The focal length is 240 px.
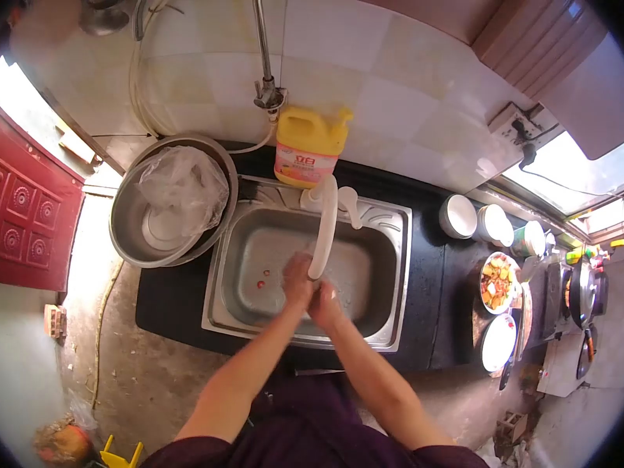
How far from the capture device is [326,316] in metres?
0.449

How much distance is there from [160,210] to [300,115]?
386 millimetres

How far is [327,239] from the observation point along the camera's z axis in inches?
13.18

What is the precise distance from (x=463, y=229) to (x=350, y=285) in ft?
1.310

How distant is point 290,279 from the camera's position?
0.504 metres

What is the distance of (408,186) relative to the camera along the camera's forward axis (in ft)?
2.001

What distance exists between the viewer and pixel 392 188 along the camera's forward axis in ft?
2.014

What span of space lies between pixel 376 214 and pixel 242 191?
367mm

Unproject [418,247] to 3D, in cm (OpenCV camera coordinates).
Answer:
(31.1, 3.9, 64.9)

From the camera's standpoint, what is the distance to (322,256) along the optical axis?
0.339 meters

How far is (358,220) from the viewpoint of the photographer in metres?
0.524

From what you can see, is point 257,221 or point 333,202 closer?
point 333,202

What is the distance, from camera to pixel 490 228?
602 millimetres

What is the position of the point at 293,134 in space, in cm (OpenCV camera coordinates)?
(-3.7, -20.3, 46.0)

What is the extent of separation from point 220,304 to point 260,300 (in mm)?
189

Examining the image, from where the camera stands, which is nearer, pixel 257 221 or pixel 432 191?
pixel 432 191

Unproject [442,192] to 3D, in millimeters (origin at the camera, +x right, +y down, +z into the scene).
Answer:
(387, -121, 624)

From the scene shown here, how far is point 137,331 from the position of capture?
100.6 cm

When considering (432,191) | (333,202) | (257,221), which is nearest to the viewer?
(333,202)

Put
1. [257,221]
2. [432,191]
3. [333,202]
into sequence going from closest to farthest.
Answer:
[333,202] → [432,191] → [257,221]

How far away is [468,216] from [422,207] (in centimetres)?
16.4

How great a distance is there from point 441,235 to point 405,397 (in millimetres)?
503
